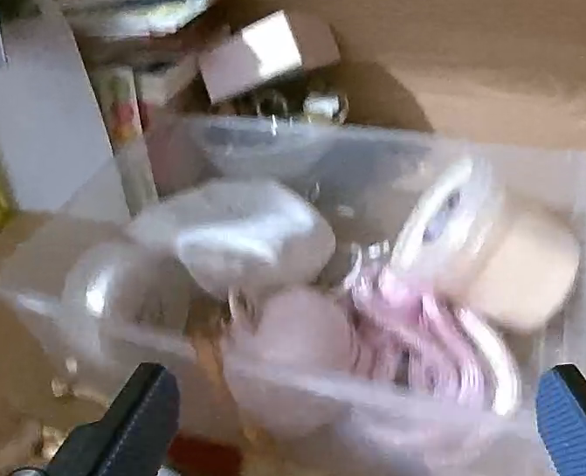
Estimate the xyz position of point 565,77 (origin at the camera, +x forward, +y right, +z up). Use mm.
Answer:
(327, 186, 112)

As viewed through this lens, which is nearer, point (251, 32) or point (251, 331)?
point (251, 331)

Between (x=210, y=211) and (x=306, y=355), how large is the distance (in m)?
0.102

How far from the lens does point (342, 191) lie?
0.318 metres

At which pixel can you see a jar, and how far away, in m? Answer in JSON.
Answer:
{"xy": [495, 248], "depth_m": 0.206}

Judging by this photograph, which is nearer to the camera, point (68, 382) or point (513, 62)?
point (68, 382)

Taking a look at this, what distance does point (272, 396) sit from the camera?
0.186 metres

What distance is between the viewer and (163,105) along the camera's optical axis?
12.97 inches

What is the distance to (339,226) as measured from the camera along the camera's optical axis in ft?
1.107

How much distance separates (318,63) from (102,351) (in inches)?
8.74

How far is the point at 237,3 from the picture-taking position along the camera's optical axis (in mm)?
377

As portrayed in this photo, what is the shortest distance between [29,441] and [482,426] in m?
0.217

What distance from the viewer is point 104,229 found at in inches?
11.34

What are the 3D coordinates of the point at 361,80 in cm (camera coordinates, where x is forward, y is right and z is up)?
(38.3, 4.9, 11.6)

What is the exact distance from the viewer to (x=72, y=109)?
12.86 inches

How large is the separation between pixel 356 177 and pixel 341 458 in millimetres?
158

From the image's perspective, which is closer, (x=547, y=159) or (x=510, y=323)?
(x=510, y=323)

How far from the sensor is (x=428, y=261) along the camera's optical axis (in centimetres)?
22.0
